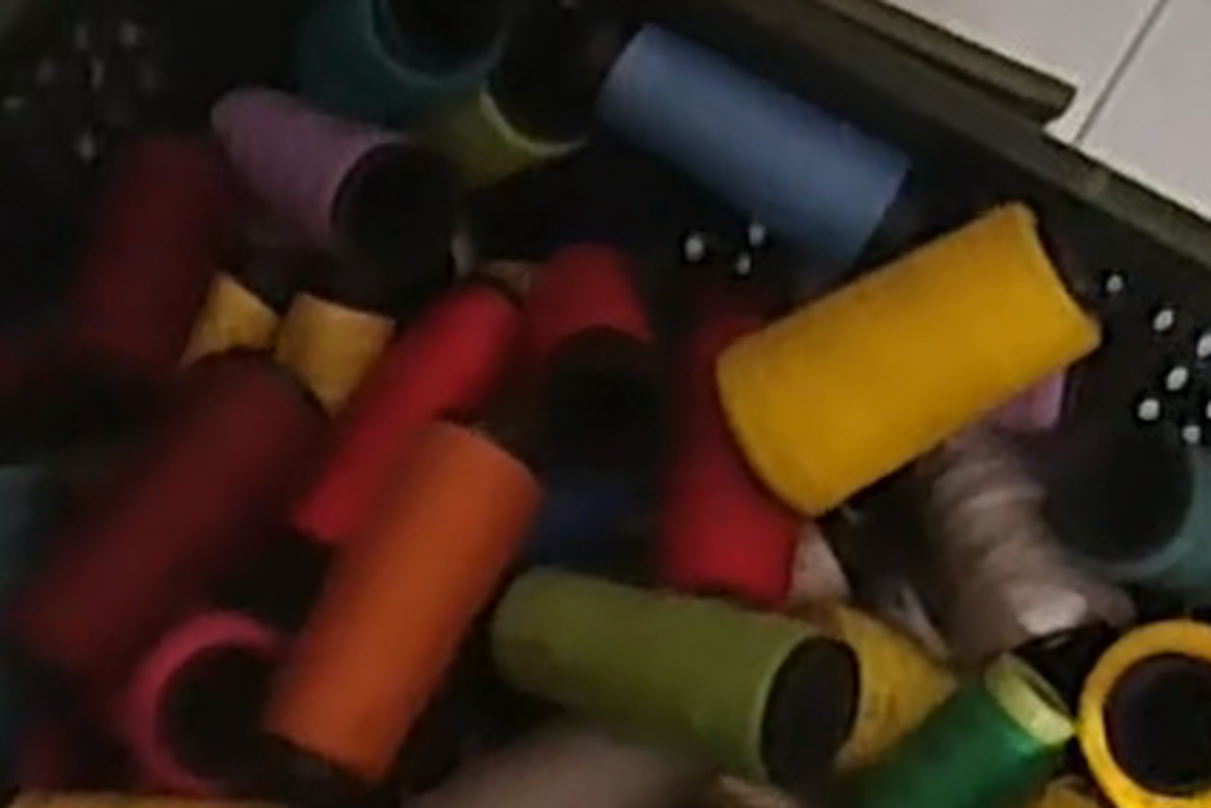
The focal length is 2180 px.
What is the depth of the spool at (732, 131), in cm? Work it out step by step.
Edges: (606, 68), (886, 229)
Real size ~ 9.9 cm
Size in pixels = sqrt((886 - 606)**2 + (229 - 68)**2) = 323 px
Distance from the camera = focal length * real size / size in pixels = 2180 * 9.9 / 323 = 66.8 cm
